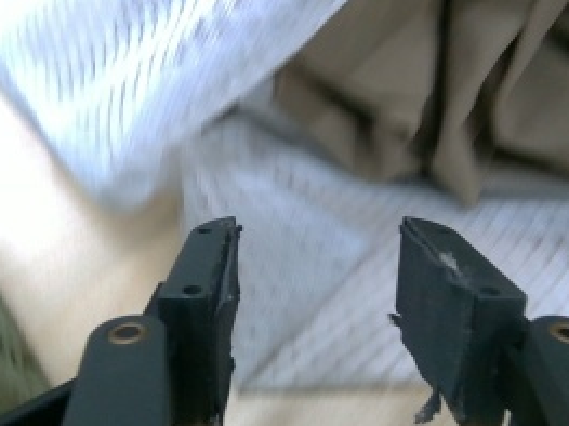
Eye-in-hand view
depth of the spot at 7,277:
189mm
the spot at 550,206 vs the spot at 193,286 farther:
the spot at 550,206
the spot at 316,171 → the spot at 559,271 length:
99mm
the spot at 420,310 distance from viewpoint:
88mm
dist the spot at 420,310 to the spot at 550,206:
122mm
